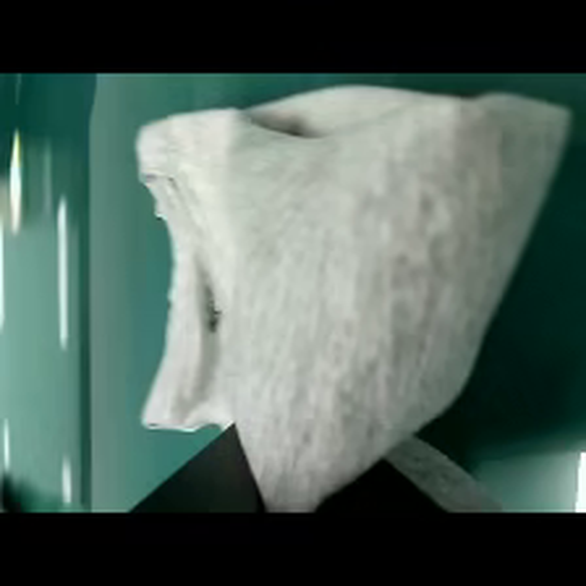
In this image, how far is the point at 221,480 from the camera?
0.115 metres

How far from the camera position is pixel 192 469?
0.121 m
